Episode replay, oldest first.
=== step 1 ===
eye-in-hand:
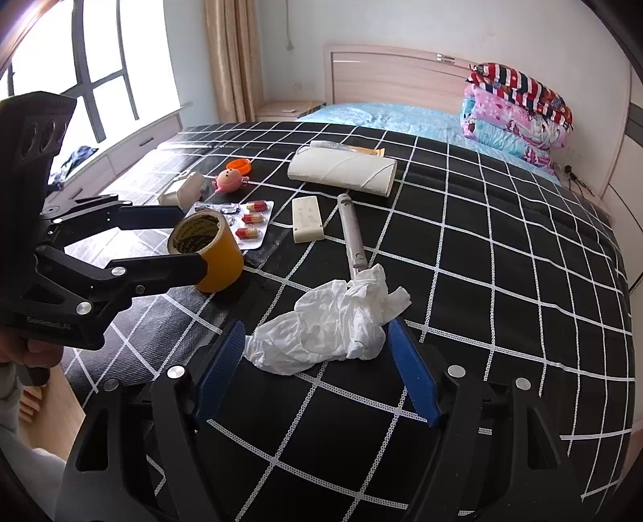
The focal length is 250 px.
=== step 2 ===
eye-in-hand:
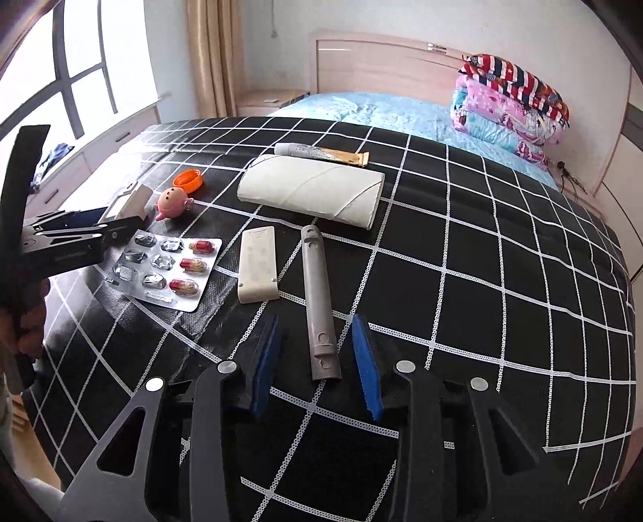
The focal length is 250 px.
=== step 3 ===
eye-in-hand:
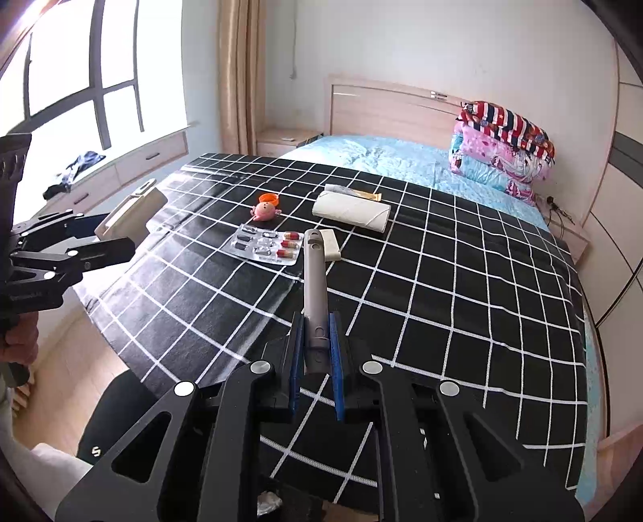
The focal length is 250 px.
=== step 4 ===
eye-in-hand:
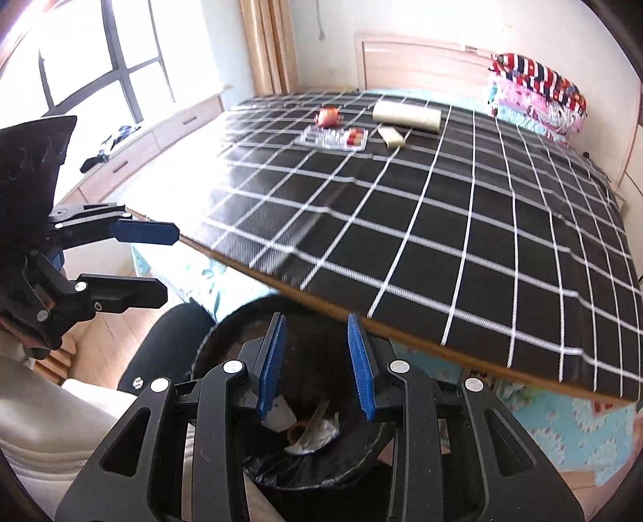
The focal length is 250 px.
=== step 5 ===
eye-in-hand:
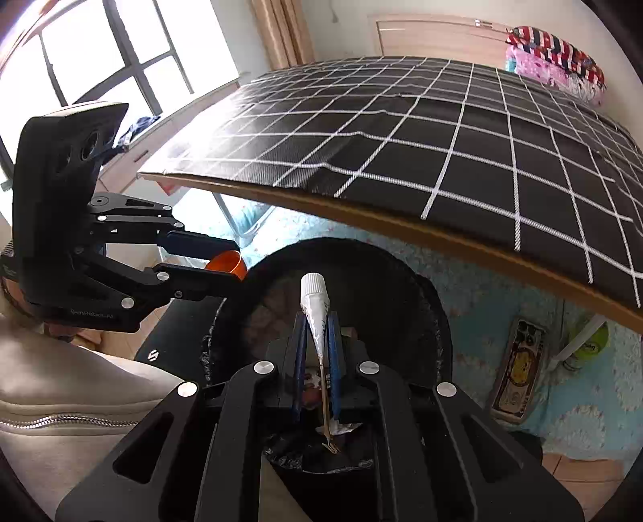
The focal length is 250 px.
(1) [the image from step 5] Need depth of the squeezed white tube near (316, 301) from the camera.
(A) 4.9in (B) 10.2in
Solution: A
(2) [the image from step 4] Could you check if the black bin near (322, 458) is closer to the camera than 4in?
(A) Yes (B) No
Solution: B
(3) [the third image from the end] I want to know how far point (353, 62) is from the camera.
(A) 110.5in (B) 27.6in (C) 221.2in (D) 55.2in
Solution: D
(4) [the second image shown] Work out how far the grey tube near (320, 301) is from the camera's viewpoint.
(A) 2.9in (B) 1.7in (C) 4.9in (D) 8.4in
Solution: C
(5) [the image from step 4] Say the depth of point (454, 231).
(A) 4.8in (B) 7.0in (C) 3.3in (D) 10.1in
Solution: B
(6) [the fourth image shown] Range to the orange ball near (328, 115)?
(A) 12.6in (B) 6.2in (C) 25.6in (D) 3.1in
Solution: A
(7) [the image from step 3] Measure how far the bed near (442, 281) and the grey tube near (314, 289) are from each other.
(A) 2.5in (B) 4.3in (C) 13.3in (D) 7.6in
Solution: D
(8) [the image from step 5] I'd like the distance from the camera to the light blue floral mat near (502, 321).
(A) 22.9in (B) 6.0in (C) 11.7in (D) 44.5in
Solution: C
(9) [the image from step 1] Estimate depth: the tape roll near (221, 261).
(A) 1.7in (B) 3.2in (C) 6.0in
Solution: C
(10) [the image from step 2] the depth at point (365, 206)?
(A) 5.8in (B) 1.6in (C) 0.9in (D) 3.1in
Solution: A
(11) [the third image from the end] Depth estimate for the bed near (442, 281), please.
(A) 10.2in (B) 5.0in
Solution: A
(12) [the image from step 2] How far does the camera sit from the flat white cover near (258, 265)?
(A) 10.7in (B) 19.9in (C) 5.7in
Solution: C
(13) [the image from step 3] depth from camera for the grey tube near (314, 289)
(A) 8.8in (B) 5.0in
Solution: B
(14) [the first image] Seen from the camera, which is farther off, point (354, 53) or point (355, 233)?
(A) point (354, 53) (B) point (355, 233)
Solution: A
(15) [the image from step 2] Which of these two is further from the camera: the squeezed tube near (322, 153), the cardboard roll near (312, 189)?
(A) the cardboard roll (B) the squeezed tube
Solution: B
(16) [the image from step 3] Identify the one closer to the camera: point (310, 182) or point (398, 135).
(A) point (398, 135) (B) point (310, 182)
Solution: B
